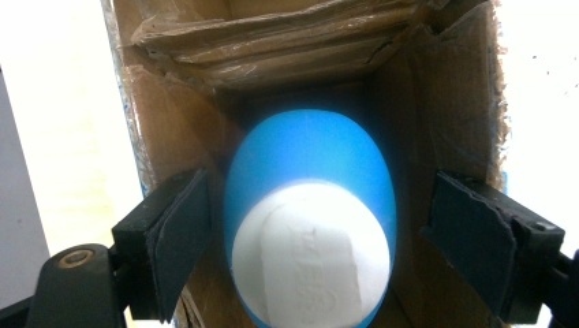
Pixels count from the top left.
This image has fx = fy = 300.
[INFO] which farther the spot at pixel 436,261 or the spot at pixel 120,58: The spot at pixel 436,261
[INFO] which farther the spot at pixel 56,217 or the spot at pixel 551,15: The spot at pixel 56,217
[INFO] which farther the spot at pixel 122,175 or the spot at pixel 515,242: The spot at pixel 122,175
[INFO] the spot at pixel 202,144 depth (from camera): 11.8 centimeters
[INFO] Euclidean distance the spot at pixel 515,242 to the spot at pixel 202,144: 10.3 centimeters
